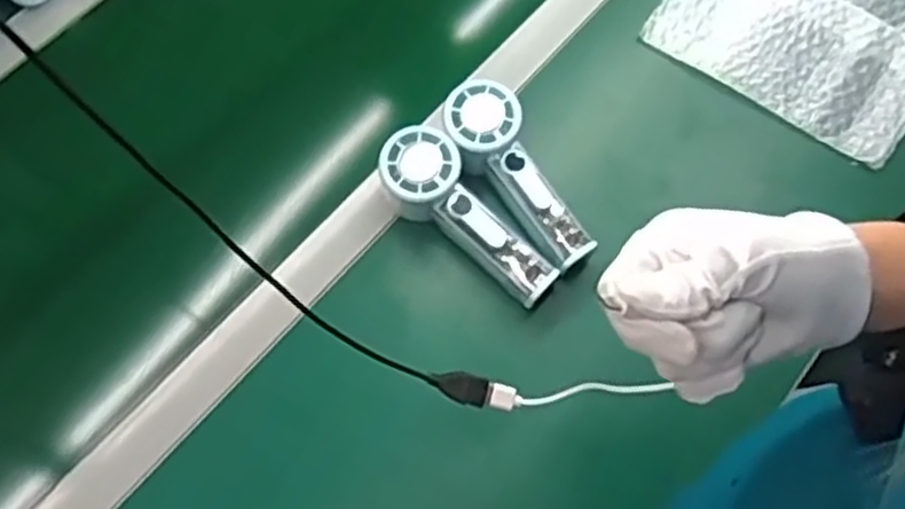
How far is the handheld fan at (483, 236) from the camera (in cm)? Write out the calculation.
Edge pixels: (391, 136), (533, 308)
True span ≈ 16.5 cm
Span in pixels = √((533 − 391)² + (308 − 136)²) = 223 px
Focal length ≈ 830 px
Depth = focal length × true span / span in pixels = 830 × 16.5 / 223 = 61.4 cm
